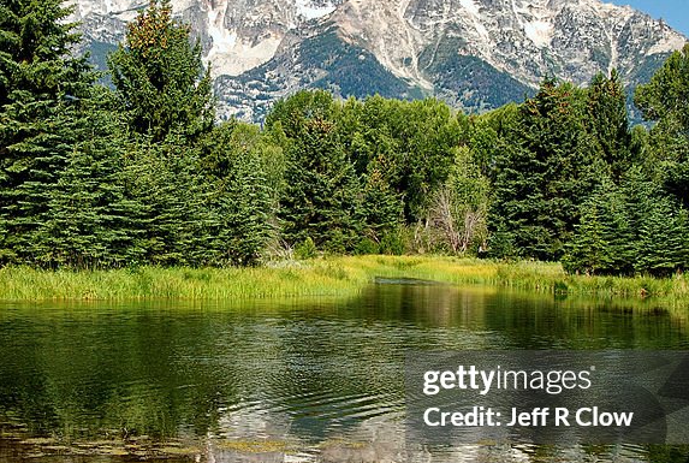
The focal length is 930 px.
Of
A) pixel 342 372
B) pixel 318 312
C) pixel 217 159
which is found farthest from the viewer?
pixel 217 159

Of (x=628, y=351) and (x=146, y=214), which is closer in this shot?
(x=628, y=351)

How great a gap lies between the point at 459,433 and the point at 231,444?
3.90 metres

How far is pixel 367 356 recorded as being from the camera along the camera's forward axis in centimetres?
2339

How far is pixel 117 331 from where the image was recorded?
26.6m

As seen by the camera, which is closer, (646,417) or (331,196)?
(646,417)

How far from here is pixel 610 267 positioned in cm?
5742

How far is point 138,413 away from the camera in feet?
50.7

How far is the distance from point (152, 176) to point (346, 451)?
36899mm

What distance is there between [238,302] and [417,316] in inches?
335

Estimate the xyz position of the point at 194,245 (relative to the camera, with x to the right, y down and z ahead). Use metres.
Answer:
(-8.08, 0.78, 49.58)

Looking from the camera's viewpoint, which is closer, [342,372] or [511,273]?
[342,372]

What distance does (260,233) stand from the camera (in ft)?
177

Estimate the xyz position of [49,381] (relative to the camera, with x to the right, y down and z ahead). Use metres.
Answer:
(-5.85, 2.98, 18.10)

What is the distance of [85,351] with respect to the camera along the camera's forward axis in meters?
22.2

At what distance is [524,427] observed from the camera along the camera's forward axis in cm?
1619

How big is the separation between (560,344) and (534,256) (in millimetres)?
48651

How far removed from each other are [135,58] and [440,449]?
48724mm

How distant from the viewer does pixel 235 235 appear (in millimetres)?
53098

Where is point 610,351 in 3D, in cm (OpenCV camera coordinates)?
(712, 324, 2547)

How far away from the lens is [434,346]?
25.6 meters

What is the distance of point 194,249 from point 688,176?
27.8m

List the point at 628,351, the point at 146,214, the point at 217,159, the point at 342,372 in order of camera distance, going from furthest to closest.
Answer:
the point at 217,159
the point at 146,214
the point at 628,351
the point at 342,372
